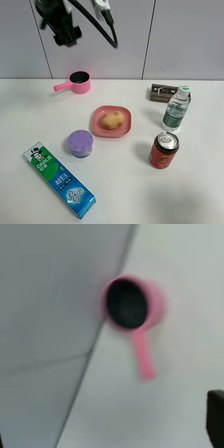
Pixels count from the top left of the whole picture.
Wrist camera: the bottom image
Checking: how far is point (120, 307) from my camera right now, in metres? Roughly 0.472 metres.
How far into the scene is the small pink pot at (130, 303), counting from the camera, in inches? Somewhere near 18.4 inches.
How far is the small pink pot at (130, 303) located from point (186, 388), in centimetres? 16.3 centimetres or so.
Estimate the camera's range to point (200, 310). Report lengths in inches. About 16.8 inches.
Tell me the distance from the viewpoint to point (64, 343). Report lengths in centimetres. About 48.5 centimetres from the camera.
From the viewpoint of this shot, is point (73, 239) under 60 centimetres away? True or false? True.
